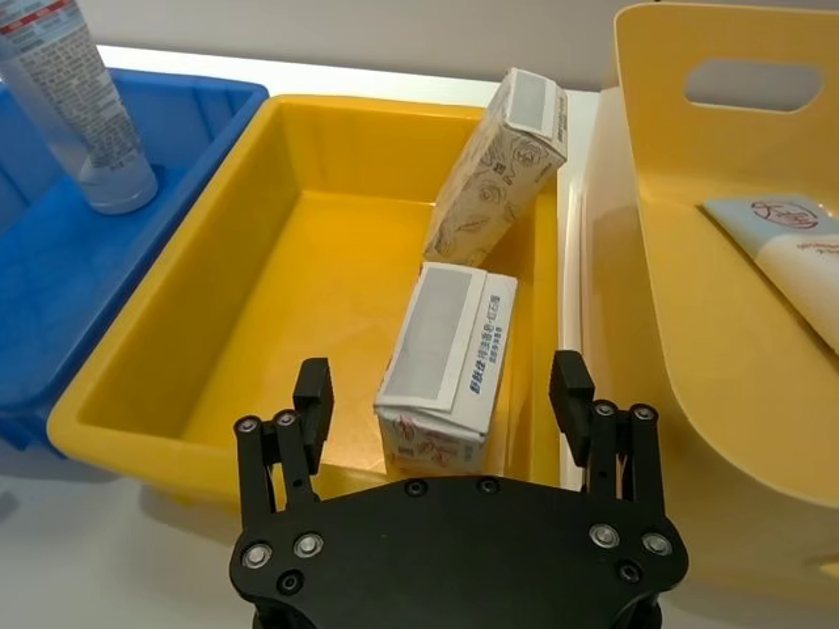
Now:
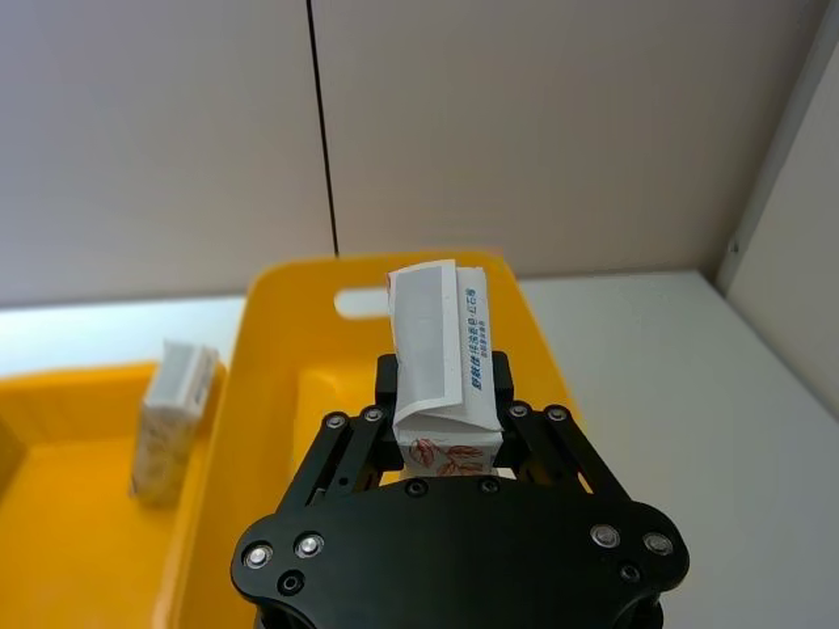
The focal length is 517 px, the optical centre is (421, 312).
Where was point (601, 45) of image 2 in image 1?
out of view
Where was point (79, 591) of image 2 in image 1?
[376, 340]
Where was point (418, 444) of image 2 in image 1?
moved
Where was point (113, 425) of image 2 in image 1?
[398, 177]
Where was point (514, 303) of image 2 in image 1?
out of view
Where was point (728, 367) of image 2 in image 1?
out of view
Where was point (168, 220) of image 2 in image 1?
out of view
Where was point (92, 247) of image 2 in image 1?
out of view
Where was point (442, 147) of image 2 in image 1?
out of view
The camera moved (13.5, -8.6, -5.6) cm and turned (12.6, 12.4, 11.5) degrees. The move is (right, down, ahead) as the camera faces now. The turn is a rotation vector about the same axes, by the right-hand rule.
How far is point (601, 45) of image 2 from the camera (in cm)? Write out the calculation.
Match in image 1: out of view, so can't triangulate
Depth by eye ≈ 40.4 cm
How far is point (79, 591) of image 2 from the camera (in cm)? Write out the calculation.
Match in image 1: (376, 340)
Lens distortion: small
With the camera's turn undone = (376, 340) rotated by (-12.6, -12.4, -11.5) degrees = (275, 482)
Parallax in x = 275 - 79 = 196 px
Pixels from centre = 275 - 421 = -146 px
Depth = (focal length · move right - pixels from centre · move ahead) / parallax = (517 · 13.5 - (-146) · (-5.6)) / 196 = (6979.5 - 817.6) / 196 = 6161.9 / 196 = 31.4 cm
